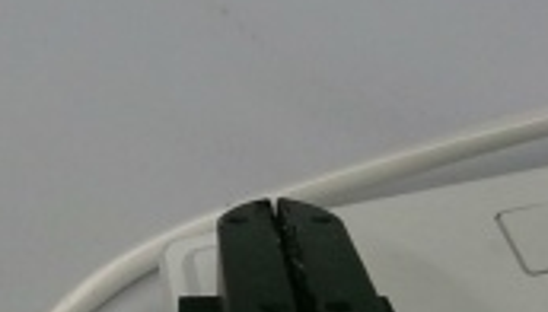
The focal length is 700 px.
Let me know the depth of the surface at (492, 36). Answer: 20 cm
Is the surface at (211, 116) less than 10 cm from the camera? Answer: no
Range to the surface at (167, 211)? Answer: 16 cm
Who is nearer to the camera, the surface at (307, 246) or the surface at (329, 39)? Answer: the surface at (307, 246)
